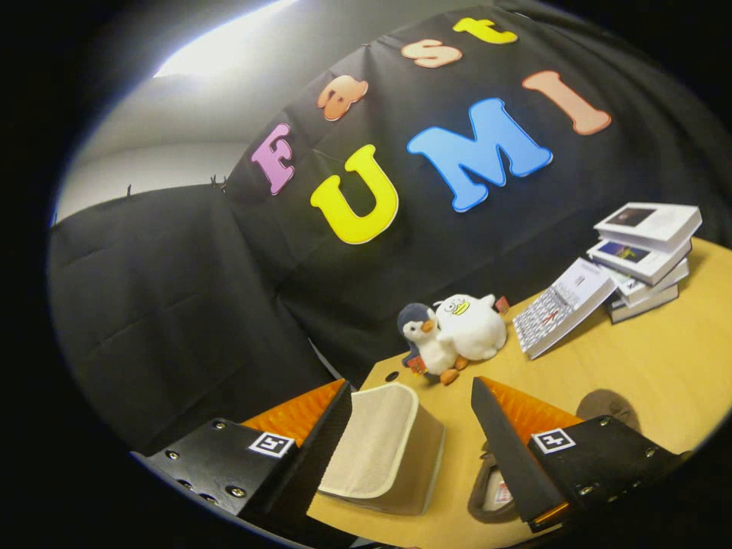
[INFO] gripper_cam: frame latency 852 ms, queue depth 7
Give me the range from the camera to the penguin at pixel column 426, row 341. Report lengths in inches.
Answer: 22.7
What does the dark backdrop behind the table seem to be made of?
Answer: It seems to be made of black fabric.
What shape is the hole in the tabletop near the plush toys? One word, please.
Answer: Round
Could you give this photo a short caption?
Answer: Gripper facing plush toys and colourful letters
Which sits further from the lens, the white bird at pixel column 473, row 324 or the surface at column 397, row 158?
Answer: surface at column 397, row 158
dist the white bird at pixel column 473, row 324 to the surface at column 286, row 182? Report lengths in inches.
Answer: 36.2
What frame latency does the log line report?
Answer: The log line reports a frame latency of 852 ms.
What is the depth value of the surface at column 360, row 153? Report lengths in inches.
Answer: 29.8
